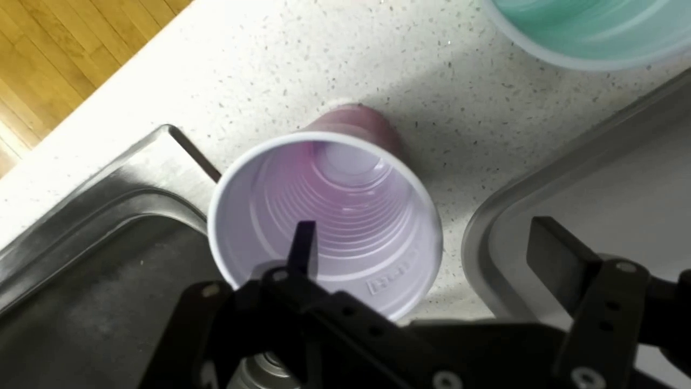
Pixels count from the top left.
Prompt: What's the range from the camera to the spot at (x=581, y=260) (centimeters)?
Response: 12.1 centimeters, roughly.

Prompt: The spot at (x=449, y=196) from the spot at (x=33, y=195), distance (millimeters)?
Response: approx 315 millimeters

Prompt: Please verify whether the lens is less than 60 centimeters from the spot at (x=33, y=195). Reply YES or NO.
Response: YES

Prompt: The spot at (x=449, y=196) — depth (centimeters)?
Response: Somewhere near 26.8 centimeters.

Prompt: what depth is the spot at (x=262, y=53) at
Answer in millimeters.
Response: I'd estimate 242 millimeters.

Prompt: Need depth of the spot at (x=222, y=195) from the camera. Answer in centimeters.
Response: Maybe 15.0 centimeters.

